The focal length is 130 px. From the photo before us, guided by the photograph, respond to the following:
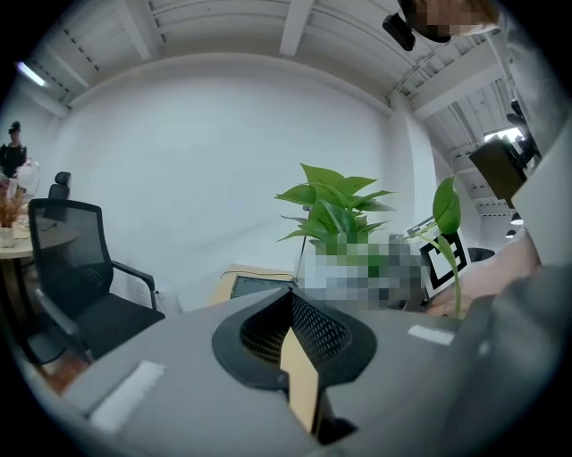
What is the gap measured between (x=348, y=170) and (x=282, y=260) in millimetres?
854

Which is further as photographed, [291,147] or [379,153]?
[379,153]

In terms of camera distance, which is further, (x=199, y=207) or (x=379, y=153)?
(x=379, y=153)

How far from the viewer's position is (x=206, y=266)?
0.790m

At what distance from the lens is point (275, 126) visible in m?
0.854

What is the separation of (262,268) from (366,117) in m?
1.704

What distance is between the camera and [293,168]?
0.892 metres

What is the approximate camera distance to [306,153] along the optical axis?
0.907m

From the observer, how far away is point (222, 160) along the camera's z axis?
0.793 m

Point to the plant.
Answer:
(336, 210)

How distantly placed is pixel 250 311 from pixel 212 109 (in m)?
1.284

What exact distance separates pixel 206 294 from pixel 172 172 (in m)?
0.877

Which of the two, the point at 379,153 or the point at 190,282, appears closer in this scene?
the point at 190,282

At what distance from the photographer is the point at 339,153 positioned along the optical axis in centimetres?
96.3

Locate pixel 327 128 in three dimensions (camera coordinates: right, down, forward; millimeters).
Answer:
(331, -810, 938)

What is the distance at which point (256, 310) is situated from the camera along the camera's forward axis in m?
0.071

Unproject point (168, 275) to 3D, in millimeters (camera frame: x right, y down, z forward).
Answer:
(-829, 343, 731)

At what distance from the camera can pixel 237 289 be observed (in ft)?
1.276
